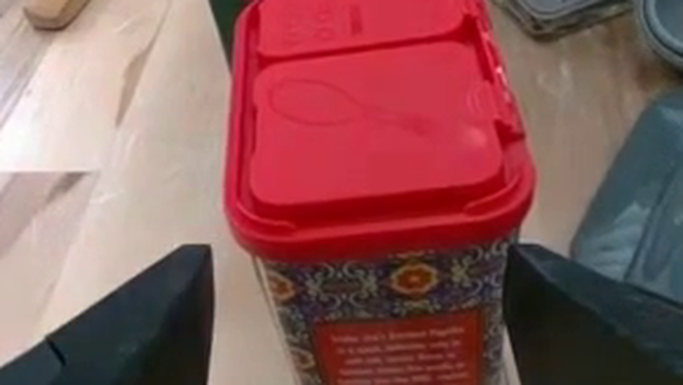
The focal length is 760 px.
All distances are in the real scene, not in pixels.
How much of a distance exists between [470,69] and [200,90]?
152mm

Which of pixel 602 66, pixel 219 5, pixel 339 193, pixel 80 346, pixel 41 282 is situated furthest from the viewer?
pixel 602 66

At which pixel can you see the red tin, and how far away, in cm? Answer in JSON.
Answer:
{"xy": [379, 210], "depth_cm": 10.9}

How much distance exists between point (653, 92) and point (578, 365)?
164 millimetres

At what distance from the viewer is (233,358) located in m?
0.188

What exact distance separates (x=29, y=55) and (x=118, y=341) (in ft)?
0.805

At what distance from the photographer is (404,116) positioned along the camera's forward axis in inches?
4.63

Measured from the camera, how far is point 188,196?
227 millimetres

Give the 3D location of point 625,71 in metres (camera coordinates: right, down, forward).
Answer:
(0.087, -0.037, 0.238)

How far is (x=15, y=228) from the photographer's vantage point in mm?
227

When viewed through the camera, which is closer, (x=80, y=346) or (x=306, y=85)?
(x=80, y=346)

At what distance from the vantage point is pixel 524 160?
114 mm

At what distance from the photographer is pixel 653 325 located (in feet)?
0.266

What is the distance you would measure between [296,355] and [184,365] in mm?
52

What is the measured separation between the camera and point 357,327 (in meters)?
0.126

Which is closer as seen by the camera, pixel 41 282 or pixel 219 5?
pixel 219 5

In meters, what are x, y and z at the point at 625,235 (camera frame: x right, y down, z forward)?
(0.068, 0.010, 0.189)

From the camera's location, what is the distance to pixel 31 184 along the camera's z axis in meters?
0.239
